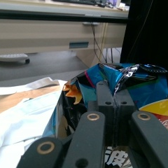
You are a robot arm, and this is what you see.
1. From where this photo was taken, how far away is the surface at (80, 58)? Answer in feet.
~6.8 ft.
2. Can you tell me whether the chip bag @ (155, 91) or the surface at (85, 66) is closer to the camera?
The chip bag @ (155, 91).
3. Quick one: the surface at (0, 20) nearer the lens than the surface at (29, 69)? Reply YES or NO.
YES.
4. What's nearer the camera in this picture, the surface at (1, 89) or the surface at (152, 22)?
The surface at (1, 89).
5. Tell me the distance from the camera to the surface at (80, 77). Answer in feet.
~0.5 ft.
